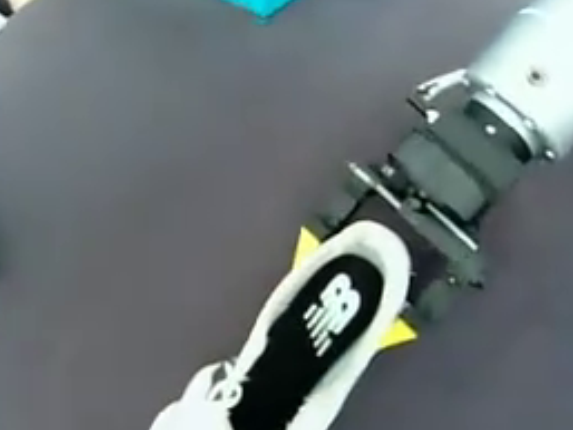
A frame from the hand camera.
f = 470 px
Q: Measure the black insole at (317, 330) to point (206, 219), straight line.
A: 150 mm
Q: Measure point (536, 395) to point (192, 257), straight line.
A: 332 mm
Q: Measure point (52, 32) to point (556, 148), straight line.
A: 571 mm
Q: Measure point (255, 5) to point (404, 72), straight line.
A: 177 mm
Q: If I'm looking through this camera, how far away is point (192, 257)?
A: 413 mm
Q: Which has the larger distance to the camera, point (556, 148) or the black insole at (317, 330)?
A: the black insole at (317, 330)
